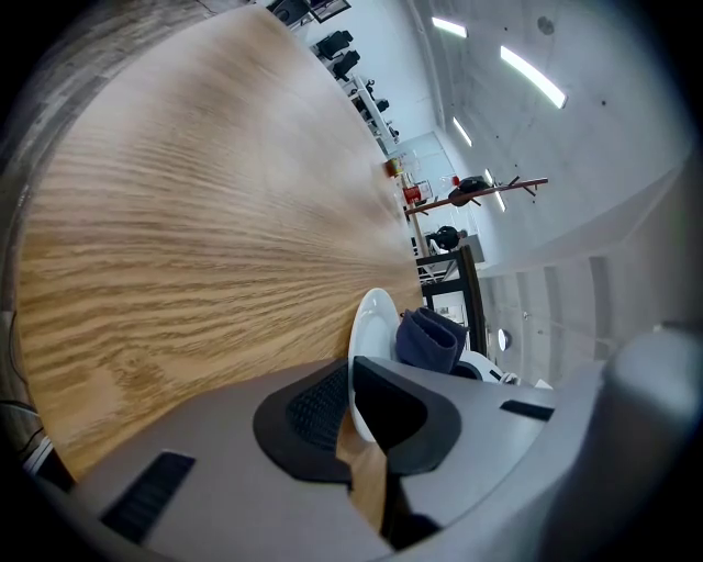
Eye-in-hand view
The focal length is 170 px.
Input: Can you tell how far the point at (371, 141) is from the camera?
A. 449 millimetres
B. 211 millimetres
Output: A
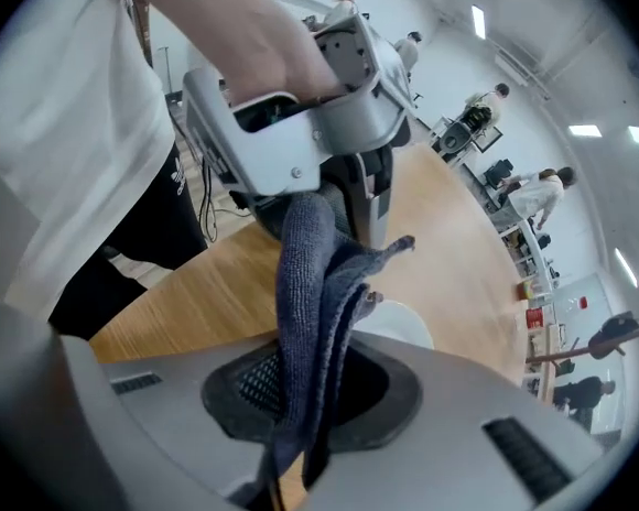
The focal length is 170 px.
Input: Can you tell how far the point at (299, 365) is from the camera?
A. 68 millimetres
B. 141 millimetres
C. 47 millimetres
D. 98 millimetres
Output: A
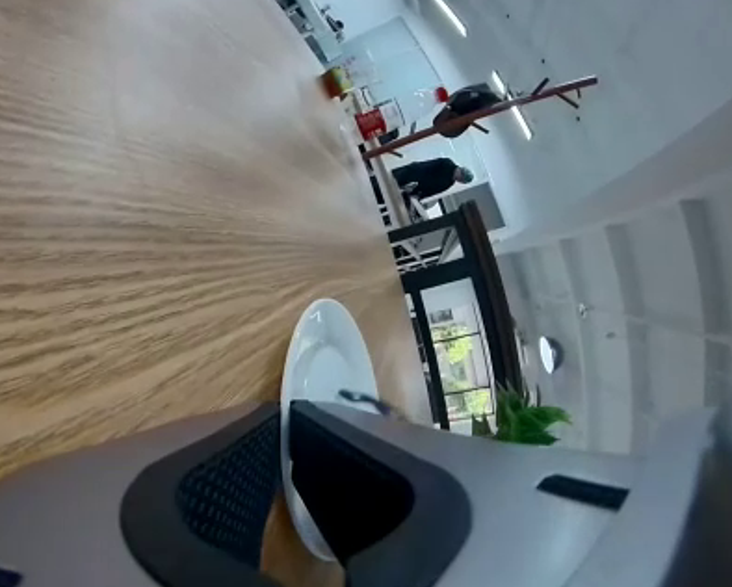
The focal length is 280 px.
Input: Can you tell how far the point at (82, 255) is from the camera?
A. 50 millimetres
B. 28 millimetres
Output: A
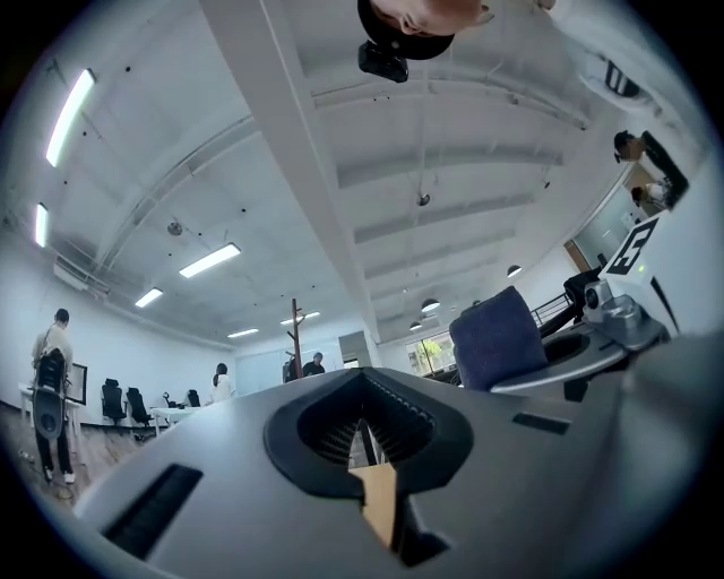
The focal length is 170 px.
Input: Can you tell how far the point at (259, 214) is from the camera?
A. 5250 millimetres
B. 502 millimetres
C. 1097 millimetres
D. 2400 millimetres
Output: D
